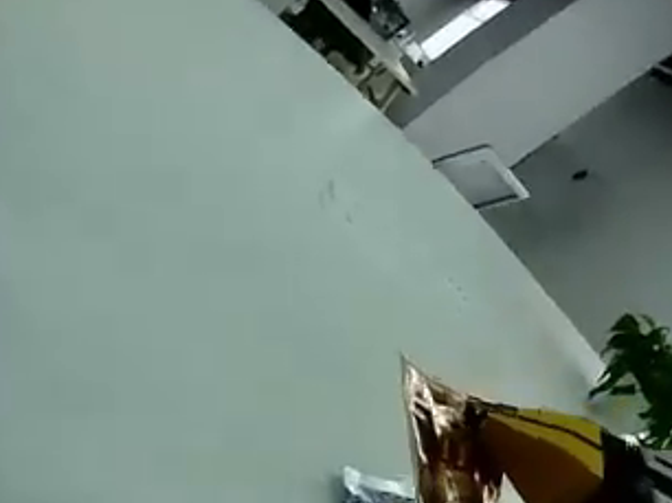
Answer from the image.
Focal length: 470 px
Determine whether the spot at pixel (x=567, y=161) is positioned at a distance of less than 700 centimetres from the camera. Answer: yes
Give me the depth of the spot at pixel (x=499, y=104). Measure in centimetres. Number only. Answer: 274.4
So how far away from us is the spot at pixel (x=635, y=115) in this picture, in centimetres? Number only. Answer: 314.2
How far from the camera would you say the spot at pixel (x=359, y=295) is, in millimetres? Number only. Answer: 415
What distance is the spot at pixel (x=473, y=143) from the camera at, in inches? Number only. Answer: 115.7
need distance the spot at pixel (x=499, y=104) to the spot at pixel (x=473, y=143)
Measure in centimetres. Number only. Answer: 33.0
